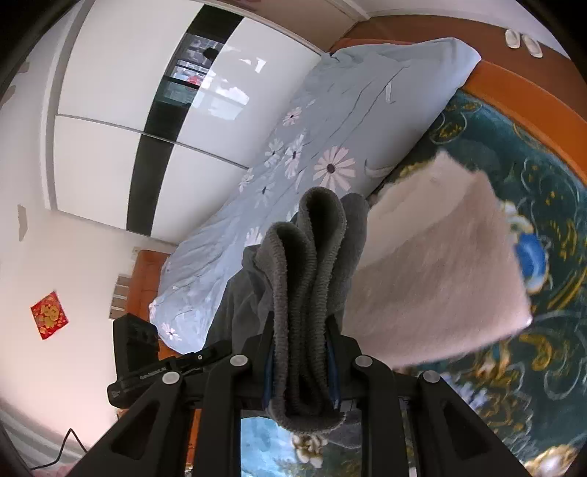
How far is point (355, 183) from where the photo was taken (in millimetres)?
475

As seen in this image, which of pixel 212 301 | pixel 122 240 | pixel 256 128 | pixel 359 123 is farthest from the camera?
pixel 122 240

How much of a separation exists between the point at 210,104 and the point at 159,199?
39.20 inches

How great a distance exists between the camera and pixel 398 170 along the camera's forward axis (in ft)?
1.44

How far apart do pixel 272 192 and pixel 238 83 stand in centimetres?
102.8

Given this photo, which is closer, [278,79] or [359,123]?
[359,123]

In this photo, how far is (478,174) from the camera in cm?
18.0

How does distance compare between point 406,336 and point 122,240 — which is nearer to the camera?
point 406,336

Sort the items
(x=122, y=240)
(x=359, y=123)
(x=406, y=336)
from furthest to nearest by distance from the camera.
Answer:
1. (x=122, y=240)
2. (x=359, y=123)
3. (x=406, y=336)

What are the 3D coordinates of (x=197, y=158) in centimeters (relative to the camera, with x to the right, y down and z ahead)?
(-80.4, -77.1, 156.2)

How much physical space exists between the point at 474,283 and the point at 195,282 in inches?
52.46

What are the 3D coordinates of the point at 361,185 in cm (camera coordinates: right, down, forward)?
(14.1, -15.4, 47.1)

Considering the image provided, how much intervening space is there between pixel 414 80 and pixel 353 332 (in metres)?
0.53

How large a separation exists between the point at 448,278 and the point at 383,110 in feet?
1.39

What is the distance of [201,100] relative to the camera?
1.21 metres

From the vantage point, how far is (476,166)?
0.28 meters

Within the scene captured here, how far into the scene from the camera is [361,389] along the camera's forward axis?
6.5cm

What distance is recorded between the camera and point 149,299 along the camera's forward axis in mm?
1575

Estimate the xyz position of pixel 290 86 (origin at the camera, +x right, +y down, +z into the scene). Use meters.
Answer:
(-0.048, -1.172, 1.249)

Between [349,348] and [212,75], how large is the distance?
172.7 centimetres

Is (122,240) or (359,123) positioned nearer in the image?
(359,123)

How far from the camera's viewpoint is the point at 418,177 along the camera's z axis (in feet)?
0.83

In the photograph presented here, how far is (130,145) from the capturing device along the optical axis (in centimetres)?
126.8
